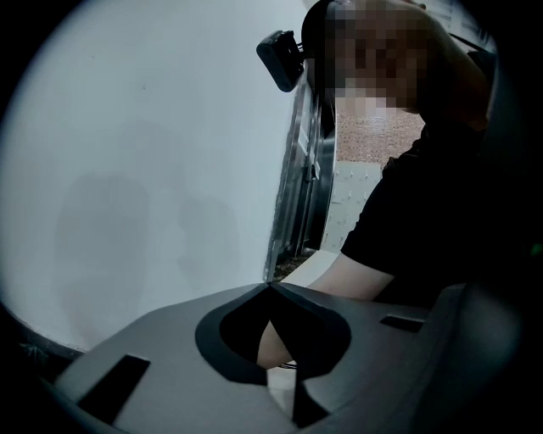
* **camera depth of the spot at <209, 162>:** 317 mm.
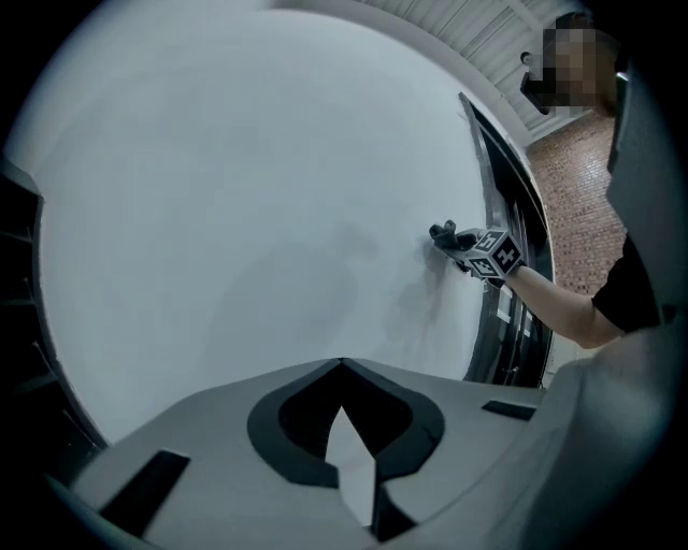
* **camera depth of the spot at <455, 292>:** 431 mm.
